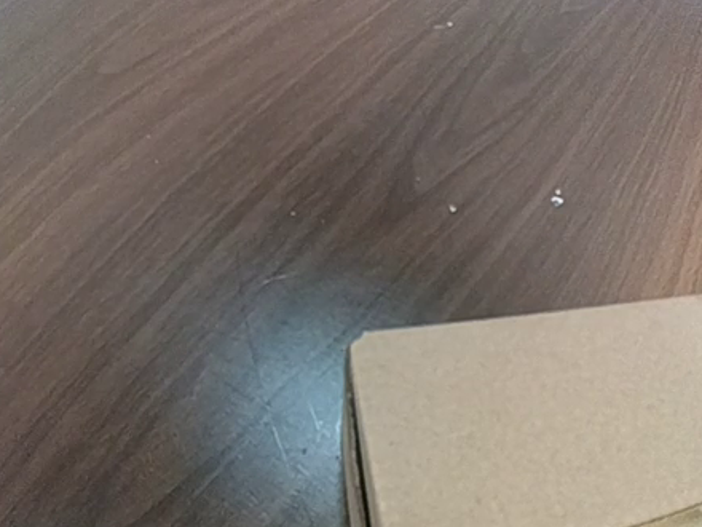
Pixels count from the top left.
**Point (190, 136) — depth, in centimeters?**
Estimated at 26.4 cm.

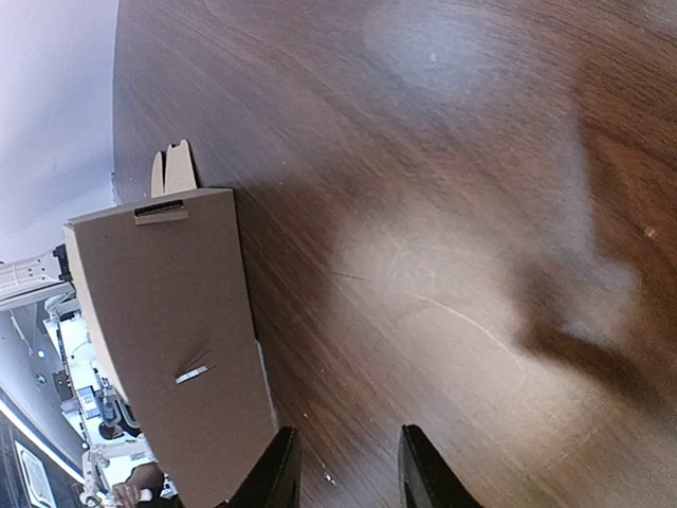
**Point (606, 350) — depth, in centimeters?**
Estimated at 8.2 cm.

